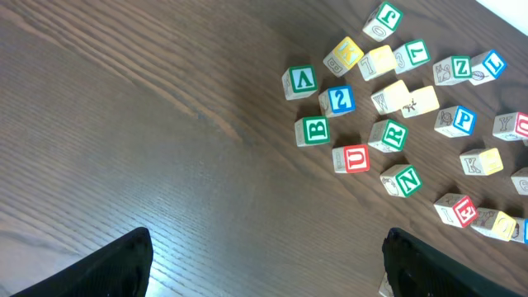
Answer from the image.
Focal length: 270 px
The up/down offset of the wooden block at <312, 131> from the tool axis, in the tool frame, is 4.2 cm down.
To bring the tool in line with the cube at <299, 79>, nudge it right.
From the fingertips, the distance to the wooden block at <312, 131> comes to 21.5 cm.
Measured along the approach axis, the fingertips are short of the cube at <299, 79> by 23.2 cm.
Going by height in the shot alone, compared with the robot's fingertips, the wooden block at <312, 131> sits higher.
